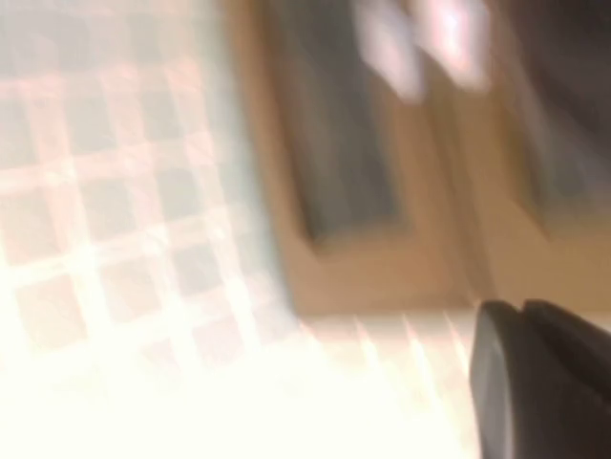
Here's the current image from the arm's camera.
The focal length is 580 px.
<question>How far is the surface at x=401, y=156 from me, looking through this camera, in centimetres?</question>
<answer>25.2 cm</answer>
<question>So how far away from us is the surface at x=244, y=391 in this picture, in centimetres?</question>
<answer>34.0 cm</answer>
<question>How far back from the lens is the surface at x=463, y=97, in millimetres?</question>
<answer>221 mm</answer>
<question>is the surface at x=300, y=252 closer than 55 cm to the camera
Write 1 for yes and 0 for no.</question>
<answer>1</answer>
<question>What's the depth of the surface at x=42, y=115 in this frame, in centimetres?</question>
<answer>30.2 cm</answer>
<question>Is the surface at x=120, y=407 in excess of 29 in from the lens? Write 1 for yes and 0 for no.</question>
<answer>0</answer>
